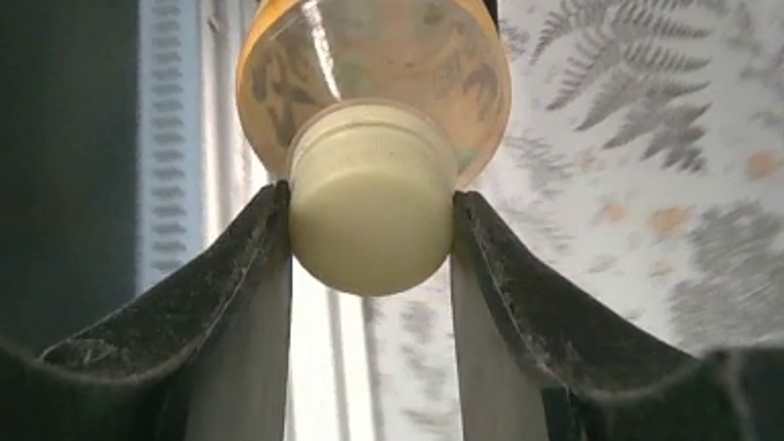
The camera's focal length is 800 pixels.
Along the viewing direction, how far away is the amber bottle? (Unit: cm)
Around 15.8 cm.
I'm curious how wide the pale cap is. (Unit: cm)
Around 2.7 cm.
